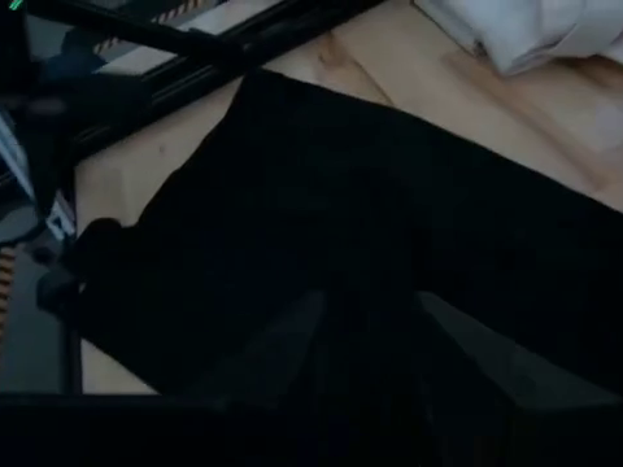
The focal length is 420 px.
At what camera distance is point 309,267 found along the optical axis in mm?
325

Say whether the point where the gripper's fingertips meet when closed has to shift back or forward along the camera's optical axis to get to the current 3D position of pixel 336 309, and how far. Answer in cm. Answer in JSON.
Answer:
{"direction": "forward", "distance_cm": 19.0}

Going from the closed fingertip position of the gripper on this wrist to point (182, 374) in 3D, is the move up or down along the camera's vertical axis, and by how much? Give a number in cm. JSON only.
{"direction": "down", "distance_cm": 8.4}

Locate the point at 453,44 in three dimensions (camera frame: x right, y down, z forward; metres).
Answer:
(0.142, -0.189, 0.413)

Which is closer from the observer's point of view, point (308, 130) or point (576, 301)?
point (576, 301)

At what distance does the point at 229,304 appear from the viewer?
13.03 inches

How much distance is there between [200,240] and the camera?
373 millimetres

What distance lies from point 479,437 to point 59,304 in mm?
410

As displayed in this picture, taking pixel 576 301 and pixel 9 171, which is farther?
pixel 9 171

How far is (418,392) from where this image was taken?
9.87 inches

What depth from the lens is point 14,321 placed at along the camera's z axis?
15.56 inches

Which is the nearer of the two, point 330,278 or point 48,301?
point 330,278

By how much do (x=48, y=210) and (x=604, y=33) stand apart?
17.24 inches

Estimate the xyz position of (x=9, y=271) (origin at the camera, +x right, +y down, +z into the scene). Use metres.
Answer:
(-0.305, 0.039, 0.436)

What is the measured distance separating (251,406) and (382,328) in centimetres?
24.3

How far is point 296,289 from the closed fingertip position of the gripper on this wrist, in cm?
21.2

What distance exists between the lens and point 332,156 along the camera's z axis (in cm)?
37.9

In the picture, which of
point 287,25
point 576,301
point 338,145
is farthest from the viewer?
point 287,25

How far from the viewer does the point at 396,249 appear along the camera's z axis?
1.017 feet

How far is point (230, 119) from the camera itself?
0.450 meters

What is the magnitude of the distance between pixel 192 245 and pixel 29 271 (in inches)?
7.27

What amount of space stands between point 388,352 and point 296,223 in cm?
13.4

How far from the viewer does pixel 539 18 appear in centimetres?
33.1

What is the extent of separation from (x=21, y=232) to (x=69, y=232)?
0.073 meters

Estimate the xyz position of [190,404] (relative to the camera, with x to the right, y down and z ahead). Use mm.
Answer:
(-10, 14, 35)

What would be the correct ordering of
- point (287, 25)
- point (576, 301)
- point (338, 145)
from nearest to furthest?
1. point (576, 301)
2. point (338, 145)
3. point (287, 25)

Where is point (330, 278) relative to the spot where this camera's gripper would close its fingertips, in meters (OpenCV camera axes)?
(-0.001, 0.014, 0.206)
